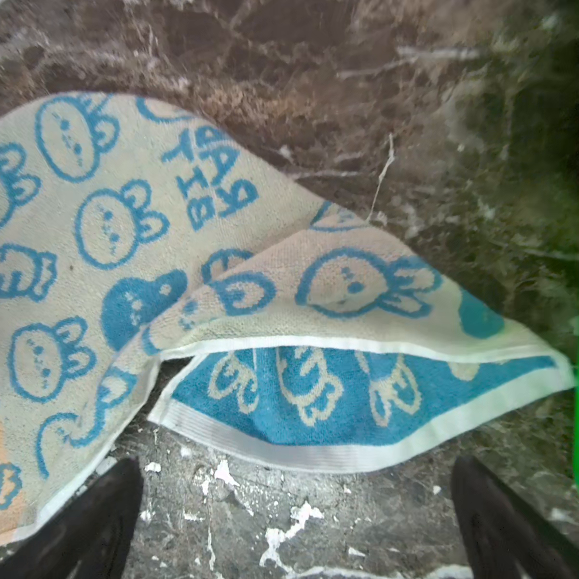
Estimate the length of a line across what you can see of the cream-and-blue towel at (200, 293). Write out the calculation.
Actual size ≈ 21.7 cm
Edges: (157, 101), (237, 455)
Size in pixels = √((237 - 157)² + (455 - 101)²) = 363 px
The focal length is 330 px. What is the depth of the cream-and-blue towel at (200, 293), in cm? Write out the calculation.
Depth = focal length × actual size / size in pixels = 330 × 21.7 / 363 = 19.7 cm
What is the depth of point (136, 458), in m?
0.21
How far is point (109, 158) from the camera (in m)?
0.22
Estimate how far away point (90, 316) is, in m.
0.22
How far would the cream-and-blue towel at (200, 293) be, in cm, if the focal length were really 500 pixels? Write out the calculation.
Depth = focal length × actual size / size in pixels = 500 × 21.7 / 363 = 29.9 cm
